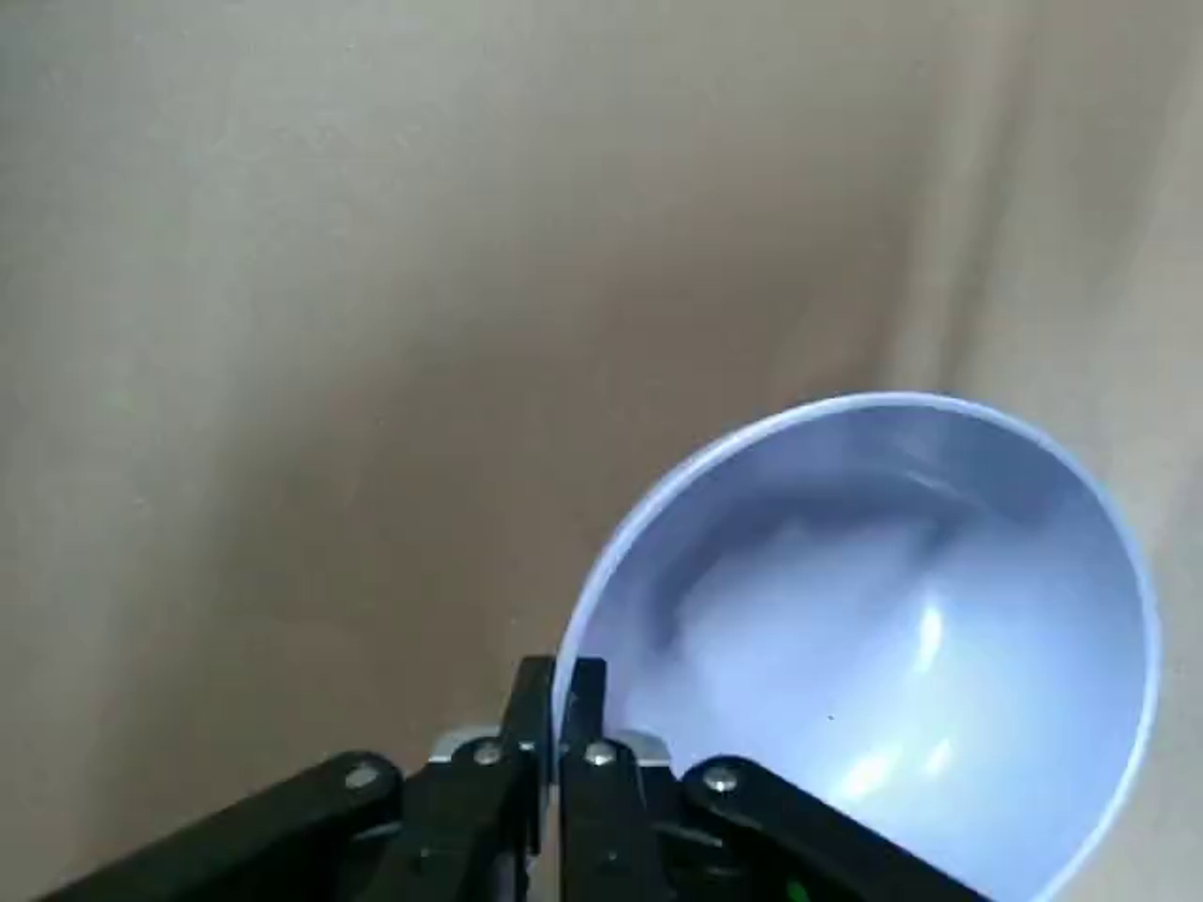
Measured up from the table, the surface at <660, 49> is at 0.0 in.
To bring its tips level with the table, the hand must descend 1.8 in.
